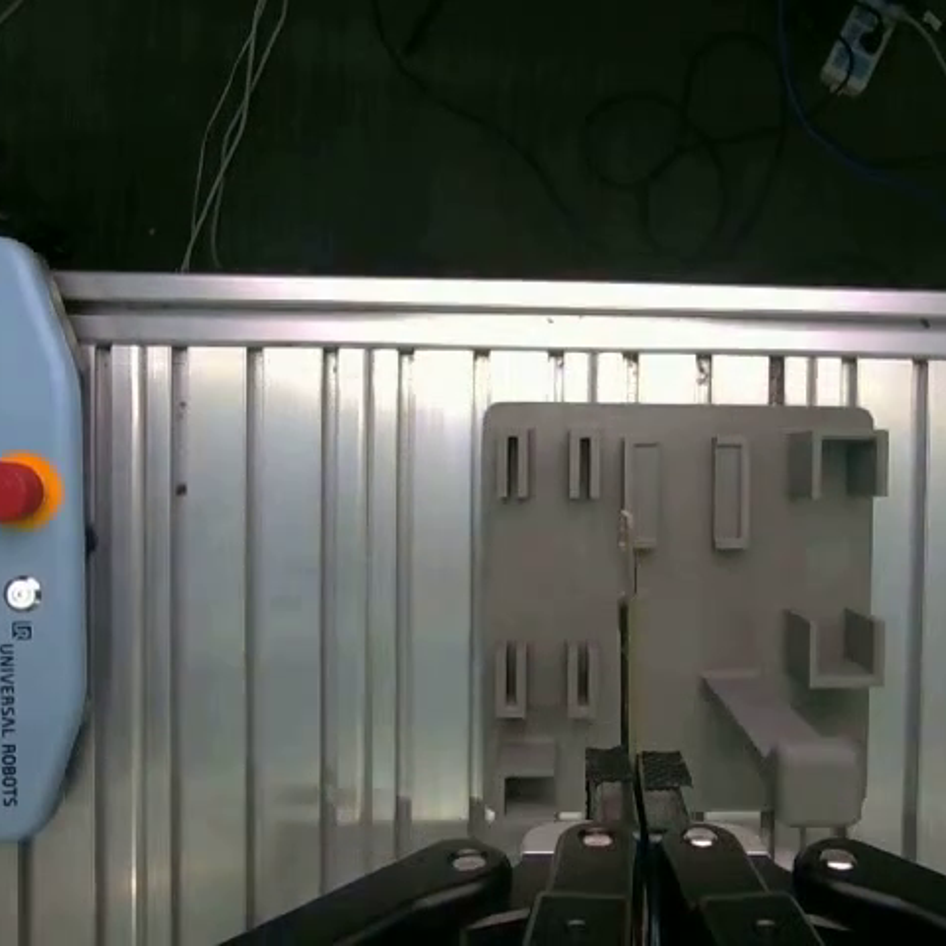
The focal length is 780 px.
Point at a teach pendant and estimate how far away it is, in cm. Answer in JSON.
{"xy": [14, 653], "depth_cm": 37.4}
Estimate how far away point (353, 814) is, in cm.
41.8
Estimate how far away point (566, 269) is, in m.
1.24
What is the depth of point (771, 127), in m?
1.25
